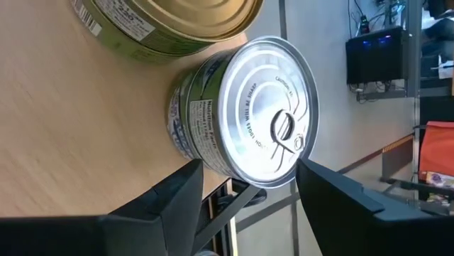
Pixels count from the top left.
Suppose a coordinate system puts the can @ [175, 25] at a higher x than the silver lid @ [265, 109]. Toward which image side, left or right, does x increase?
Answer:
Left
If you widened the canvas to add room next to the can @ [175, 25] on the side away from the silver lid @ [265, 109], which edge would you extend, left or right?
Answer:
Left
